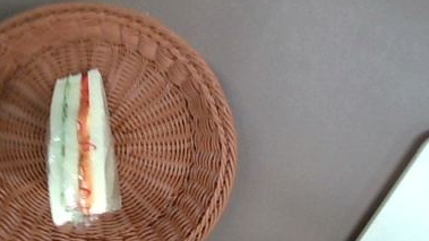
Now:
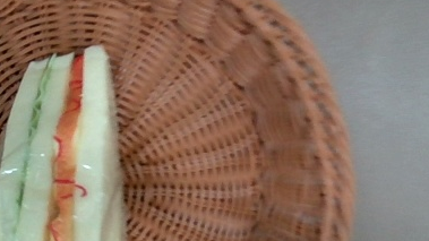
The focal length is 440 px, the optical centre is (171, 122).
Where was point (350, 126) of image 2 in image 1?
[244, 104]
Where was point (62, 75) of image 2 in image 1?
[77, 87]
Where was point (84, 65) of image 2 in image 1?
[88, 81]
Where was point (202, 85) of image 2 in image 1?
[155, 86]
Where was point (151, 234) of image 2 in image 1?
[131, 173]
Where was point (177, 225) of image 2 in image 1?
[146, 166]
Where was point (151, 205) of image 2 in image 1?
[130, 156]
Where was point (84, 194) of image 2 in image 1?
[95, 148]
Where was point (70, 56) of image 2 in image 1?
[80, 75]
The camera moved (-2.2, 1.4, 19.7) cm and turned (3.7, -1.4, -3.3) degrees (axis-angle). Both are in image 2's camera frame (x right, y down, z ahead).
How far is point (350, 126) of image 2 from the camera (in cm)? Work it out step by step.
Match in image 1: (244, 104)
Lens distortion: small
Corrected for the turn = (244, 104) rotated by (-3.7, 1.4, 3.3) degrees = (255, 137)
Disparity in x = 255 − 350 = -95 px
Pixels from centre = 255 − 171 = 84 px
Depth = (focal length × move right − pixels from centre × move ahead) / disparity = (440 × (-2.2) − 84 × 19.7) / (-95) = (-968 − 1654.8) / (-95) = -2622.8 / (-95) = 27.6 cm
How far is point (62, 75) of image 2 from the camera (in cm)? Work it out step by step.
Match in image 1: (77, 87)
Lens distortion: small
Corrected for the turn = (77, 87) rotated by (-3.7, 1.4, 3.3) degrees = (90, 111)
Disparity in y = 111 − 75 = 36 px
Pixels from centre = 111 − 122 = -11 px
Depth = (focal length × move down − pixels from centre × move ahead) / disparity = (440 × 1.4 − (-11) × 19.7) / 36 = (616 − (-216.7)) / 36 = 832.7 / 36 = 23.1 cm
